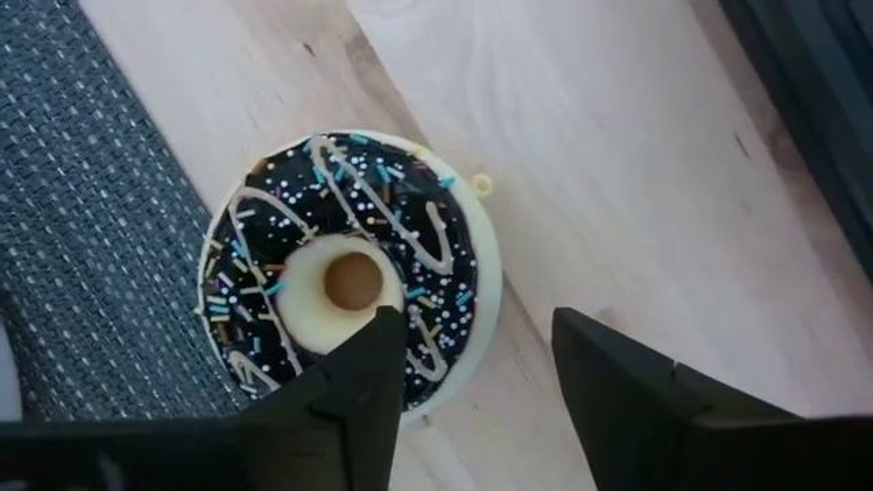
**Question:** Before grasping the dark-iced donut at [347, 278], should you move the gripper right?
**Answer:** No

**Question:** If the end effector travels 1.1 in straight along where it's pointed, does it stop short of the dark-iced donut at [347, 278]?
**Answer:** No

